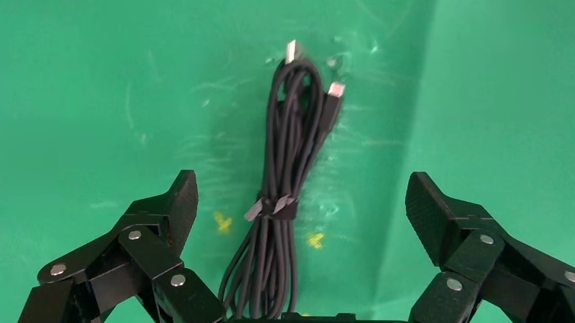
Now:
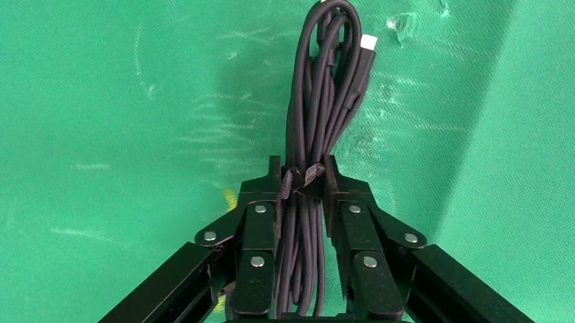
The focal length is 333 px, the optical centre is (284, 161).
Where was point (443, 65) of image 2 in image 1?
[378, 92]
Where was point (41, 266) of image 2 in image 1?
hidden
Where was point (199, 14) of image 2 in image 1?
[174, 72]
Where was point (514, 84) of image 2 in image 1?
[438, 101]
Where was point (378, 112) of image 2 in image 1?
[329, 135]
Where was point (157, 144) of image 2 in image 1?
[153, 181]
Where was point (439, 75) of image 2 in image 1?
[376, 100]
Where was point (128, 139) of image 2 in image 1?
[129, 179]
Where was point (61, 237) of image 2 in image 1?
hidden
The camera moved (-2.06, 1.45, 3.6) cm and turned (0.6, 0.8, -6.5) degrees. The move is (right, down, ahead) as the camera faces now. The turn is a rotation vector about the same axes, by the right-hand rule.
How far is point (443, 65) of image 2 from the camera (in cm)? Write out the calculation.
Match in image 1: (378, 92)
Lens distortion: small
Corrected for the turn = (378, 92) rotated by (-0.6, -0.8, 6.5) degrees = (380, 107)
Parallax in x = 380 - 443 = -63 px
Pixels from centre = 380 - 284 = 96 px
Depth = (focal length × move right - pixels from centre × move ahead) / parallax = (333 × (-2.06) - 96 × 3.6) / (-63) = (-685.98 - 345.6) / (-63) = -1031.58 / (-63) = 16.4 cm
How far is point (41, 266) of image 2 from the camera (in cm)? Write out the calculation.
Match in image 1: hidden, so can't triangulate
Depth ≈ 19.4 cm
